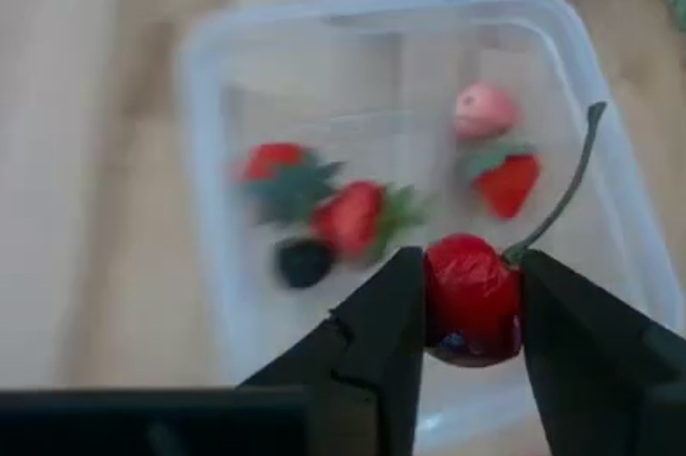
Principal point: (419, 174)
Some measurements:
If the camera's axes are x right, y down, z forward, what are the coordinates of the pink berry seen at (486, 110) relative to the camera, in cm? (3.6, -3.4, 30.2)
